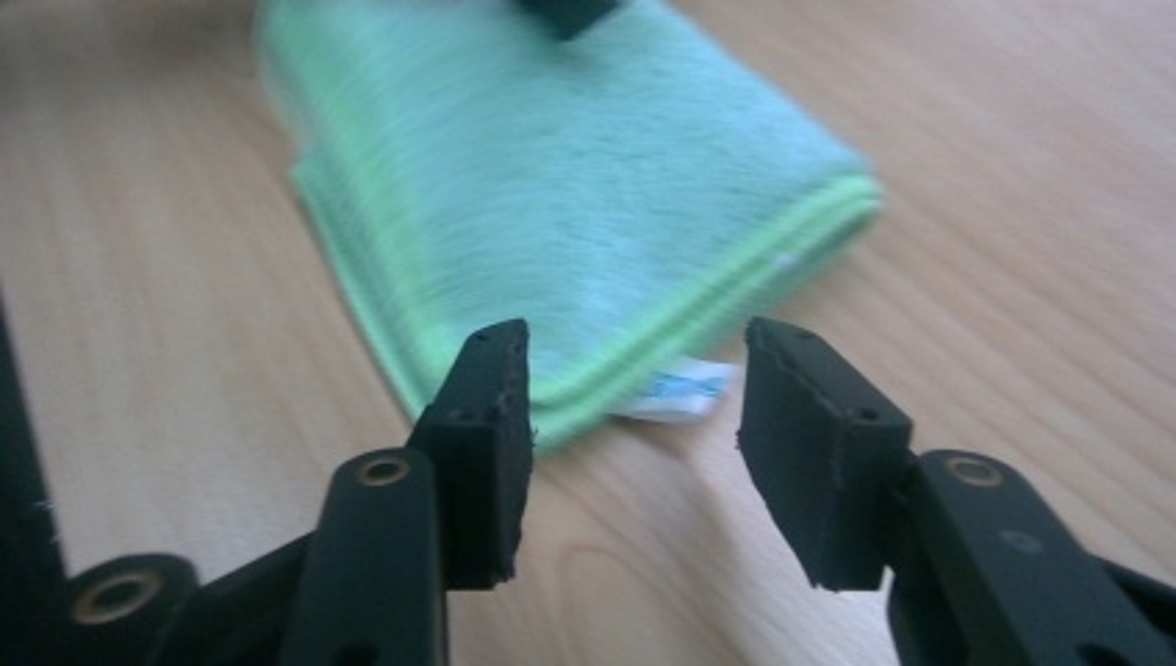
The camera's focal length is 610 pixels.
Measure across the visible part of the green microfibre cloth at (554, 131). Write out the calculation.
Physical size ≈ 12.8 cm
Edges: (336, 276), (702, 34)
Size in pixels = √((702 − 336)² + (276 − 34)²) = 439 px
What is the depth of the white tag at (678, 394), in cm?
14.0
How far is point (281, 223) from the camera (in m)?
0.188
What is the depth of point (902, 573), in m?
0.069
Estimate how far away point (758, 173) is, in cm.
15.2
